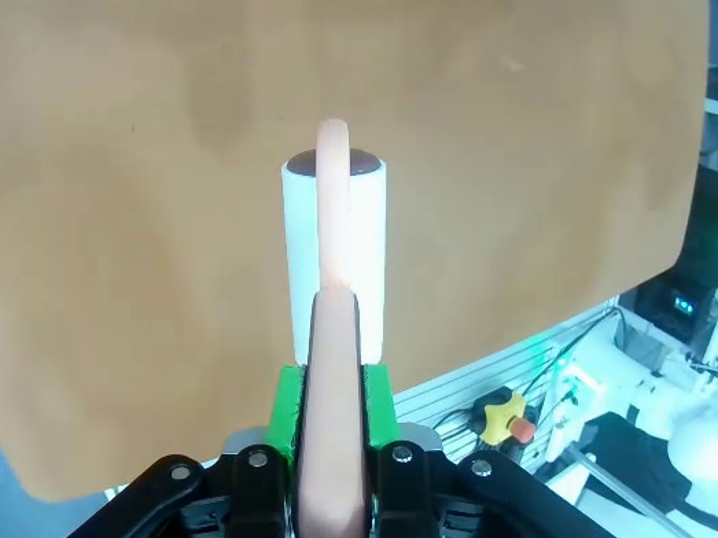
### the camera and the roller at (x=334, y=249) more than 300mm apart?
No

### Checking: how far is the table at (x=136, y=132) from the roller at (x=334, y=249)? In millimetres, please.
It's about 240mm.

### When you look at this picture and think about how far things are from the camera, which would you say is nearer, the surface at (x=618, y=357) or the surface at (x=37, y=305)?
The surface at (x=37, y=305) is closer.

